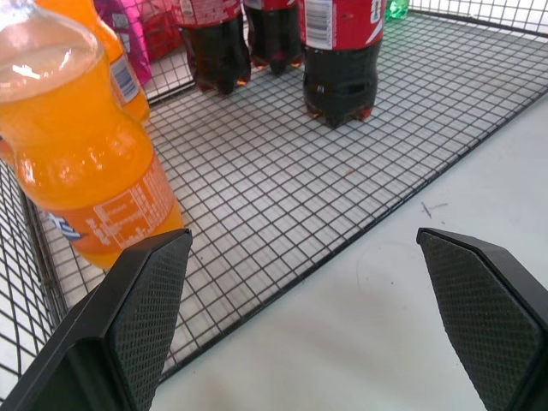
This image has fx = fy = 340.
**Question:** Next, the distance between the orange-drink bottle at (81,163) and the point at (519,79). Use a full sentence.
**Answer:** Between the orange-drink bottle at (81,163) and the point at (519,79), the distance is 35.3 centimeters.

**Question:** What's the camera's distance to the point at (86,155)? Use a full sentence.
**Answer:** The range from the camera to the point at (86,155) is 14.7 centimeters.

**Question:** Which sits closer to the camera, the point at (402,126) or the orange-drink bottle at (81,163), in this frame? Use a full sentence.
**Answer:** Between the point at (402,126) and the orange-drink bottle at (81,163), the one more in the foreground is the orange-drink bottle at (81,163).

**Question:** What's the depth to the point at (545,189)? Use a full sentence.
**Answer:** The point at (545,189) has a depth from the camera of 21.1 centimeters.

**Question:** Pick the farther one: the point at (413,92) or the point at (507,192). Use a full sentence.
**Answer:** Out of the point at (413,92) and the point at (507,192), the one further from the camera is the point at (413,92).

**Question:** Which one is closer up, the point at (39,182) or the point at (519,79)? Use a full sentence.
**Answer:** When the point at (39,182) and the point at (519,79) are compared by distance to the camera, the closer is the point at (39,182).

